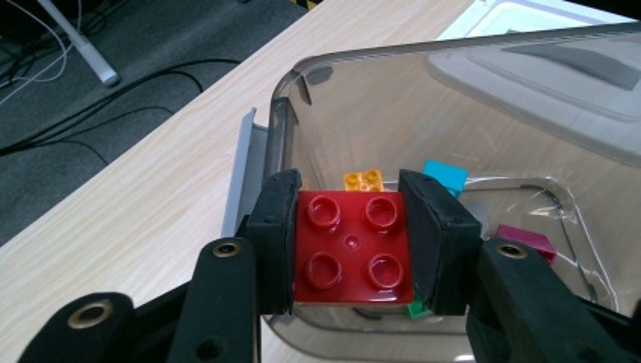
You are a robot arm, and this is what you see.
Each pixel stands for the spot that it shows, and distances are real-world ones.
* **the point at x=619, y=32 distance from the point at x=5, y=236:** 61.3 in
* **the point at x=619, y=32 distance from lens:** 6.9 in
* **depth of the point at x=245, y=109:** 14.4 in
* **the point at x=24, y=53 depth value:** 65.0 in
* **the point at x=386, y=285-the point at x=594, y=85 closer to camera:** the point at x=386, y=285
